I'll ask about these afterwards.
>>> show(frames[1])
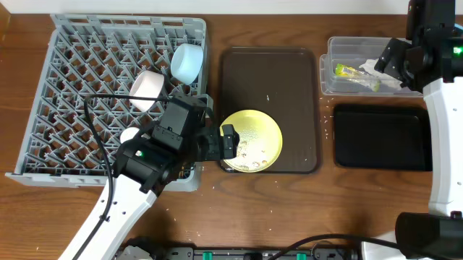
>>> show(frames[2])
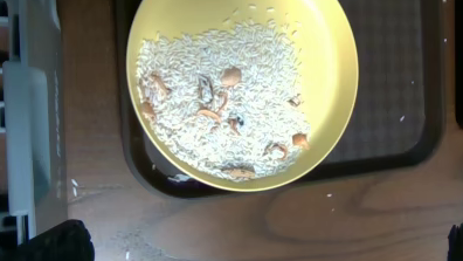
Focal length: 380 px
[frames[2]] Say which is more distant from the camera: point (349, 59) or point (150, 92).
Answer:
point (349, 59)
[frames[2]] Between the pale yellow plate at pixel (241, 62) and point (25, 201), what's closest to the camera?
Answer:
point (25, 201)
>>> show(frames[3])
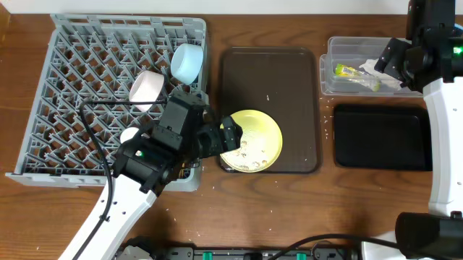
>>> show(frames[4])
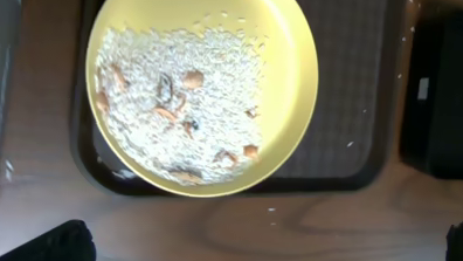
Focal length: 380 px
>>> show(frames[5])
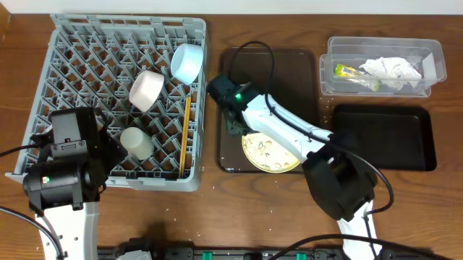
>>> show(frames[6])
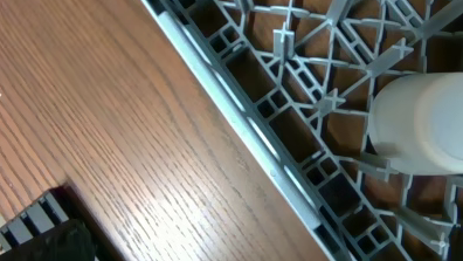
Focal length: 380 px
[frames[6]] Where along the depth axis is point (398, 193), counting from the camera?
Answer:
29.7 cm
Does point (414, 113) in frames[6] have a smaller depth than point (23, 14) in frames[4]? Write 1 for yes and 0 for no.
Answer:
1
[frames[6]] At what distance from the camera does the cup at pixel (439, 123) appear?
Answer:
20.1 cm
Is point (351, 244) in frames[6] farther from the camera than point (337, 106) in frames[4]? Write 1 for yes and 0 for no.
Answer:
0
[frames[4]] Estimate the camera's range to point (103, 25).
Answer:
25.7 cm
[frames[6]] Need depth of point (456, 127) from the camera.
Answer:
20.0 cm
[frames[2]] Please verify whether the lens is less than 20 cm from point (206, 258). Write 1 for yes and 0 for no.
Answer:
0
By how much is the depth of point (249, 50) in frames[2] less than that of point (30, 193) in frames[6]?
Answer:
5.8 cm
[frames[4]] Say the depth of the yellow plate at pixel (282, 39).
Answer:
32.4 cm
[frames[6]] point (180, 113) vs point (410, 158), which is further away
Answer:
point (180, 113)
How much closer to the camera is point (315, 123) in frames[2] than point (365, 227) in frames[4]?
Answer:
8.7 cm
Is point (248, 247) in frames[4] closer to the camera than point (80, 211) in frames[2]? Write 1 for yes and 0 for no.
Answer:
0
